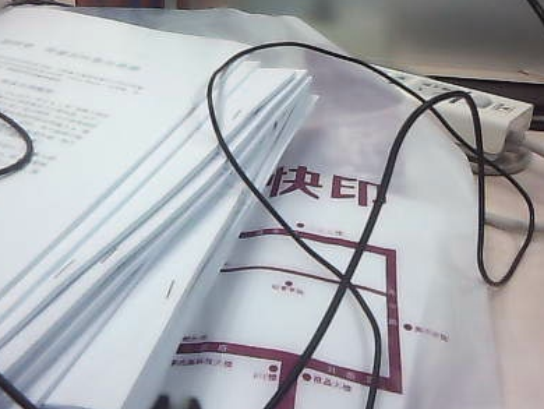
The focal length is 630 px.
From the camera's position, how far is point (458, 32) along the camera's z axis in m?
0.675

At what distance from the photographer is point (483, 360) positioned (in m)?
0.312

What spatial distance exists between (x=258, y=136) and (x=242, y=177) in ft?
0.139

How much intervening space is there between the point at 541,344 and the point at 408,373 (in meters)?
0.100

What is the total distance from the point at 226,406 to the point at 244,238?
0.357 ft

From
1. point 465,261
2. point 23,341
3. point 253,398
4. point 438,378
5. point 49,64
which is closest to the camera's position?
point 23,341

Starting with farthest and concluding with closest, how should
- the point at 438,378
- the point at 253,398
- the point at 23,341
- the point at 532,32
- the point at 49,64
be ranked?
the point at 532,32 → the point at 49,64 → the point at 438,378 → the point at 253,398 → the point at 23,341

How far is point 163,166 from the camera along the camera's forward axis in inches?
12.24

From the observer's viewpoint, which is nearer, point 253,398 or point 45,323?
point 45,323

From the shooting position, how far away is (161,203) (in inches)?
11.32

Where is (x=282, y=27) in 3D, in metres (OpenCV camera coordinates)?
(0.009, -0.142, 0.500)

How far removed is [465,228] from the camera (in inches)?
14.97

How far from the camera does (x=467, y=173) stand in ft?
1.374

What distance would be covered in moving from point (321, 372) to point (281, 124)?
0.164 meters

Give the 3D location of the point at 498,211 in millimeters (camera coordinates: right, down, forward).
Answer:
(154, 4, 444)

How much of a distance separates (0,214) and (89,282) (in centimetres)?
5.9

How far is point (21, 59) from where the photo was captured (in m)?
0.401

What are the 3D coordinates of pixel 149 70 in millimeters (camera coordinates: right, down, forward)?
(-79, -87, 402)

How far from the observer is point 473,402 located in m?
0.291

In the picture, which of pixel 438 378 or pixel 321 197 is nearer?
pixel 438 378

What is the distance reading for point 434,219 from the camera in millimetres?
381

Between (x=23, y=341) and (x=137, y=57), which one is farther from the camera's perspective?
(x=137, y=57)

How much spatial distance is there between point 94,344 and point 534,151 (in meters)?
0.398
